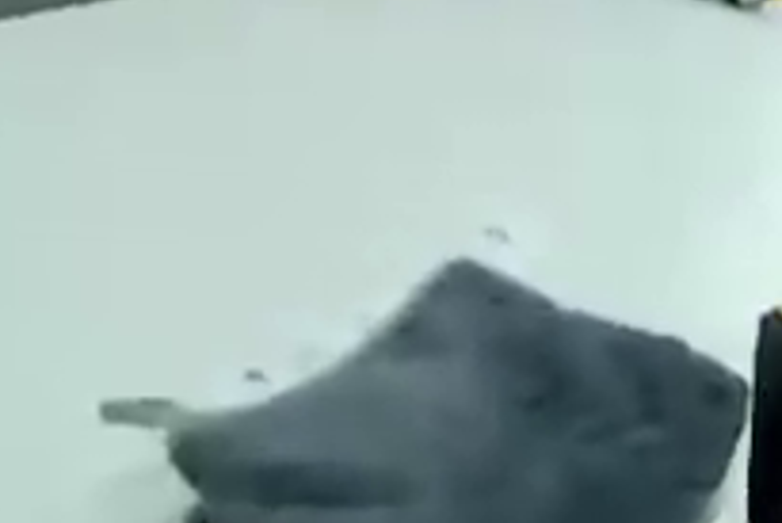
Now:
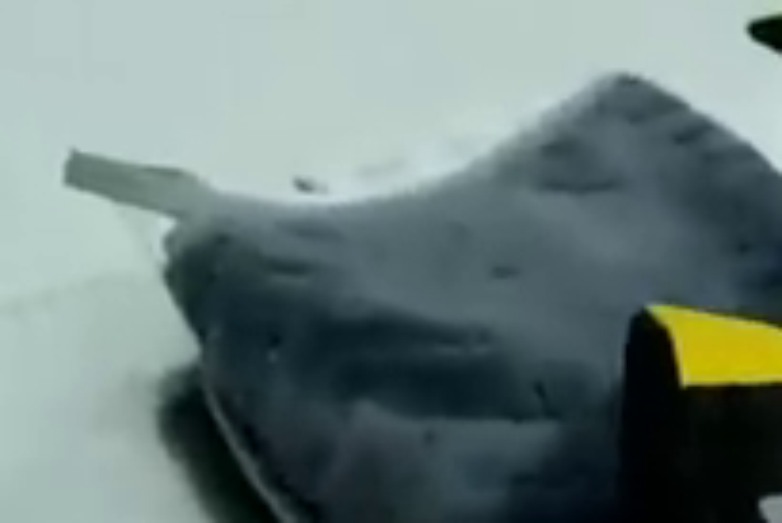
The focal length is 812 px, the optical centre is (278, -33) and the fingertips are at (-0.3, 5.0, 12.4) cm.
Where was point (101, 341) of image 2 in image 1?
[124, 517]
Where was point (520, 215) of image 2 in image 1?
[382, 377]
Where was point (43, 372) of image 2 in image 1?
out of view
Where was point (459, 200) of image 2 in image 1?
[341, 376]
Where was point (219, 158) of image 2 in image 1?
[190, 371]
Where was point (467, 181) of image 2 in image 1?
[354, 359]
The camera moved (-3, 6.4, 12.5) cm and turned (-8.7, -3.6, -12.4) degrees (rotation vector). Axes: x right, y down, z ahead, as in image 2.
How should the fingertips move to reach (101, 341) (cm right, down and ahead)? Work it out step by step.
Match in image 1: (124, 517)
Lens distortion: too large to triangulate
Estimated depth ≈ 18.2 cm
Right of the camera ≈ -4.4 cm
Down from the camera ≈ 9.2 cm
Offset = (right, down, depth) - fingertips = (-4.4, 9.2, 18.2) - (-0.3, 5.0, 12.4) = (-4.1, 4.2, 5.8) cm
Between the fingers? no
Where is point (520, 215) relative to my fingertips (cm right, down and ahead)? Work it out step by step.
Match in image 1: (382, 377)
Lens distortion: too large to triangulate
Estimated depth ≈ 18.7 cm
Right of the camera ≈ 6.0 cm
Down from the camera ≈ 6.1 cm
Offset = (right, down, depth) - fingertips = (6.0, 6.1, 18.7) - (-0.3, 5.0, 12.4) = (6.3, 1.1, 6.3) cm
Between the fingers? no
